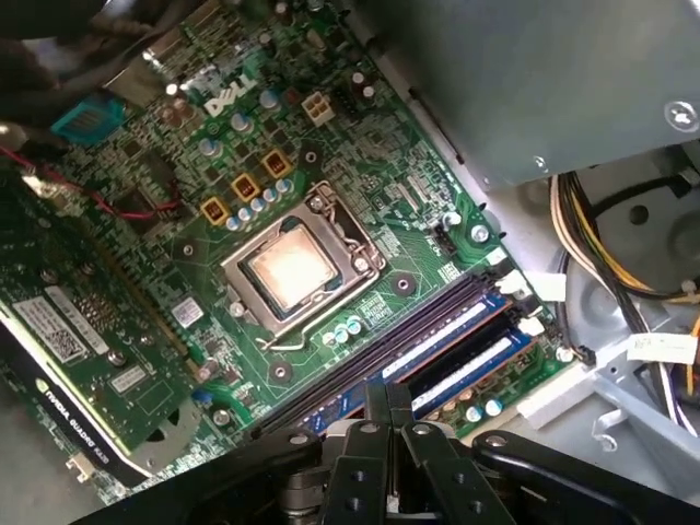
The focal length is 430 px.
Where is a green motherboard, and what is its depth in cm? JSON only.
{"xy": [361, 176], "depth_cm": 20.5}
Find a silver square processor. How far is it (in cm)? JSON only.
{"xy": [290, 268], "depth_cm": 20.6}
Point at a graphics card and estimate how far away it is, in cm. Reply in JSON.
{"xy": [67, 339], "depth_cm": 15.4}
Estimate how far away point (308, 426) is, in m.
0.196
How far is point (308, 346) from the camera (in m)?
0.214
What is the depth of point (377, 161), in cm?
20.4
